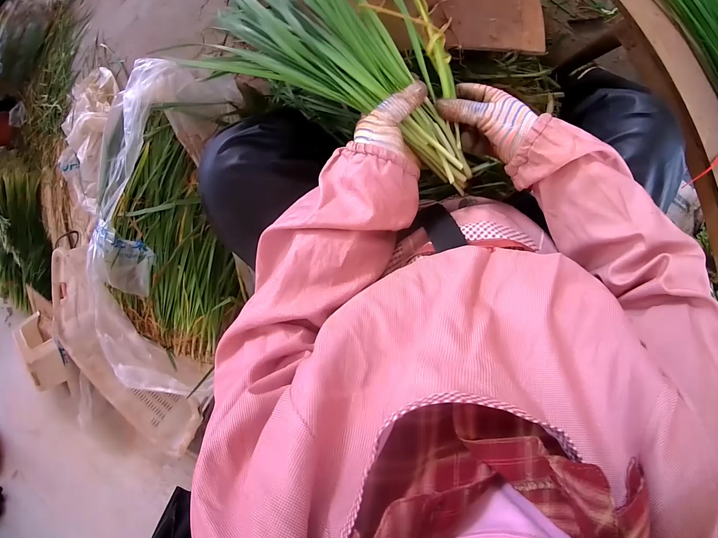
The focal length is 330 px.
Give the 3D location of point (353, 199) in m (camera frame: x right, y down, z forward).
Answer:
(-0.006, -0.064, 0.300)

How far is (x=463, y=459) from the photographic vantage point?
138mm

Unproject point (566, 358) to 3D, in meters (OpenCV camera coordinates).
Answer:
(0.122, 0.055, 0.161)

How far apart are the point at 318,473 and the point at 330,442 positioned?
0.76 inches

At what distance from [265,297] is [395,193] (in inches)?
6.01

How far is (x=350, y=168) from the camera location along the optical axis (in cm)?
29.5

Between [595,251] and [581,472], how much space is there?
23.0 cm

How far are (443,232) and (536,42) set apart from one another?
273 mm

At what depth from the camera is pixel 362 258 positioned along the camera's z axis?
0.309 metres

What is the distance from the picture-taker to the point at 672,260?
0.561 ft

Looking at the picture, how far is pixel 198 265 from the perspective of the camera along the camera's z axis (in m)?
0.556

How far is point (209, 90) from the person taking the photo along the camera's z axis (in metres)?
0.492

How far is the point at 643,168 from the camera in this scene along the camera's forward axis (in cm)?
23.7

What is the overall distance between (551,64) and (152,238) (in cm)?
91.1

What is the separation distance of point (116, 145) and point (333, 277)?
59.5cm

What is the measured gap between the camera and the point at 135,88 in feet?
1.321

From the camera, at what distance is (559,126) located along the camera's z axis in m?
0.240

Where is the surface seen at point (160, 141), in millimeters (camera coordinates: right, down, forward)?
(-385, -235, 506)
